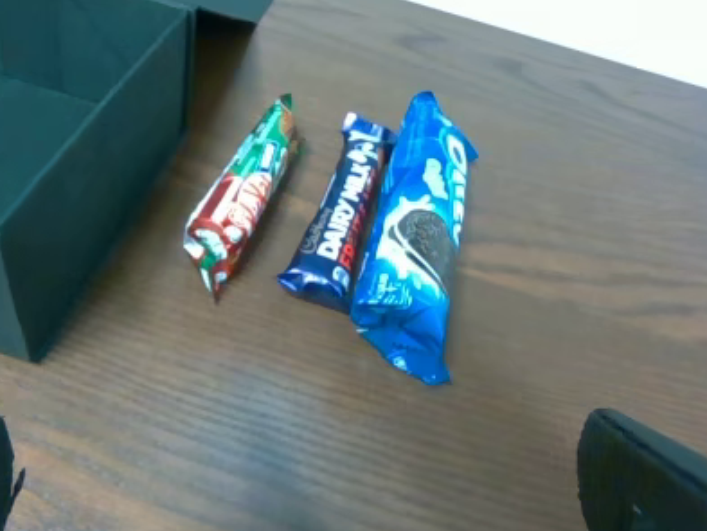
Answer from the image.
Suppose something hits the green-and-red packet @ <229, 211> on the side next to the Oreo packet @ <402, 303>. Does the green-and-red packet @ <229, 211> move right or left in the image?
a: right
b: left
b
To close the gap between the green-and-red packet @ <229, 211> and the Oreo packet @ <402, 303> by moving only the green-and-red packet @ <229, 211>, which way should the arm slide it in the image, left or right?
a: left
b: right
b
